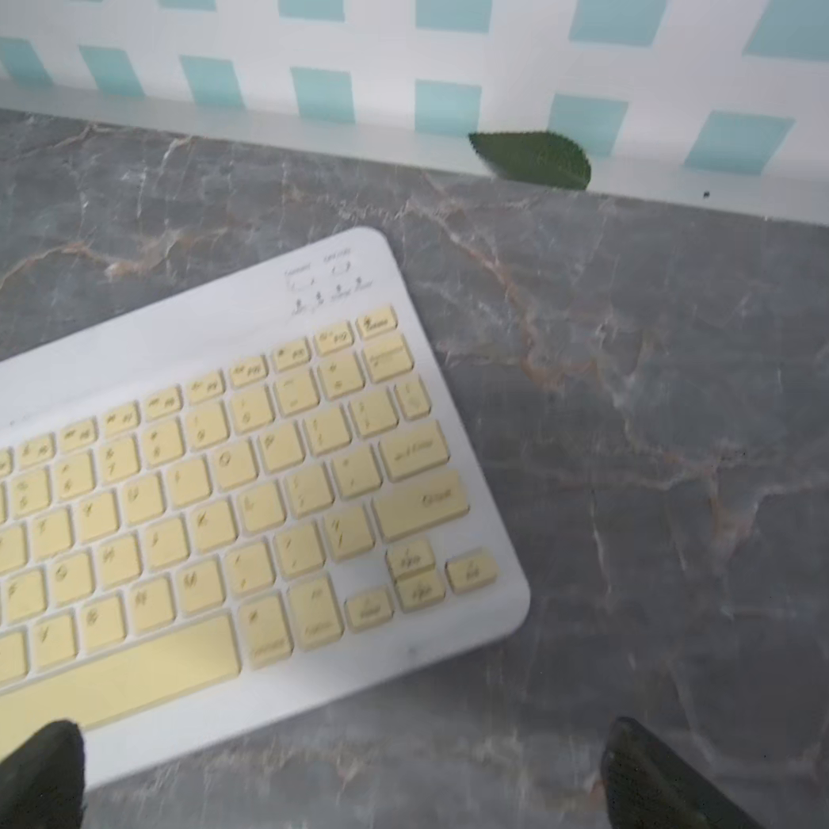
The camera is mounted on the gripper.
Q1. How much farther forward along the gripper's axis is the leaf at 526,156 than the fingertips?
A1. Approx. 21.1 cm

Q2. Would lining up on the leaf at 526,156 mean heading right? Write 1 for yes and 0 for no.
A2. 1

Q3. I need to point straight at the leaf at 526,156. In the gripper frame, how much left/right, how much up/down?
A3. Right by 8.1 cm, up by 9.5 cm

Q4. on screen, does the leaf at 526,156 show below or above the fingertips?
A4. Above

